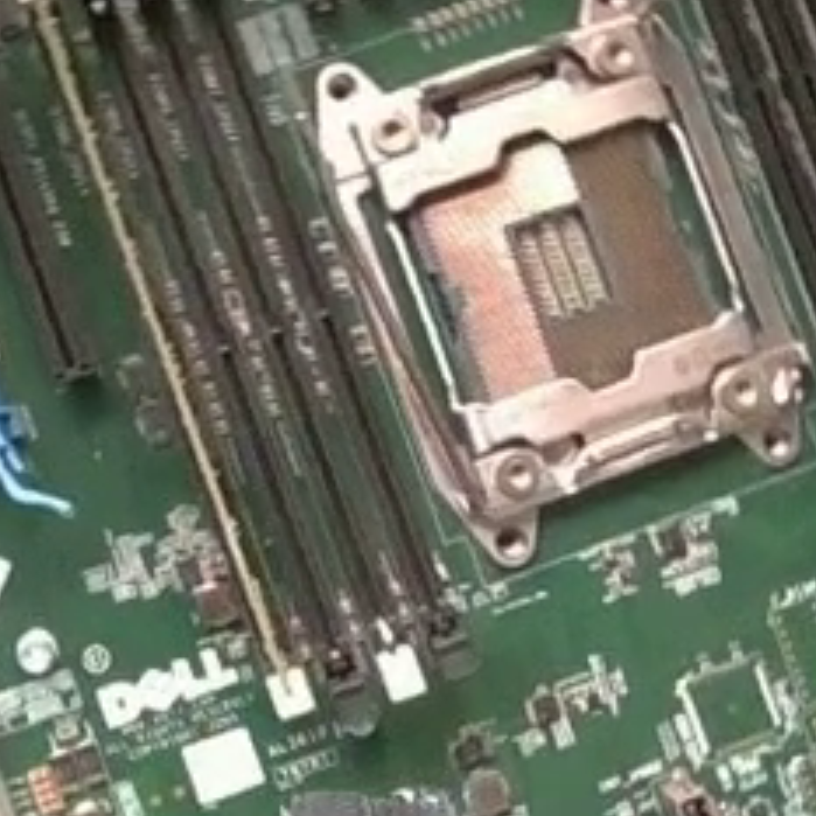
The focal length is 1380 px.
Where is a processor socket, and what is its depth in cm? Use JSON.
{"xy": [569, 281], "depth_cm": 26.8}
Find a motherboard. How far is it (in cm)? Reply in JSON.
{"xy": [243, 236], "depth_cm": 26.4}
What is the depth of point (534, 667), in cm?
26.7
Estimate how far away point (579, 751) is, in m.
0.267
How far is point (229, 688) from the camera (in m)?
0.266
